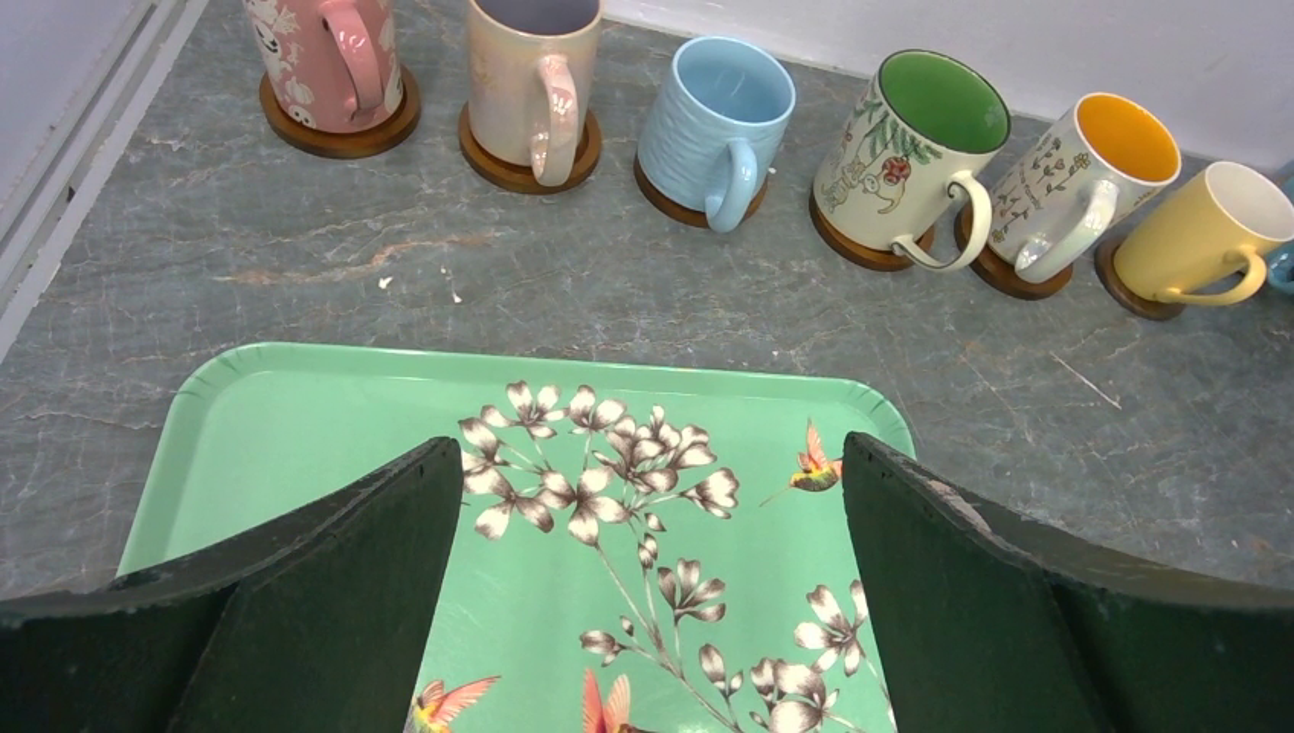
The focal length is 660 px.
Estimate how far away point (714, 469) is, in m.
0.42
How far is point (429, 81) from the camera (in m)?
0.52
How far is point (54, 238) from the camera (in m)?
0.40
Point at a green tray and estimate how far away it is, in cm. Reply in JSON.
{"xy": [698, 596], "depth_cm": 38.2}
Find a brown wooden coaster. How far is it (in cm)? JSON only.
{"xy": [339, 145], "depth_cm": 46.3}
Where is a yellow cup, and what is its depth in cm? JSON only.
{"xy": [1206, 237], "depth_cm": 51.0}
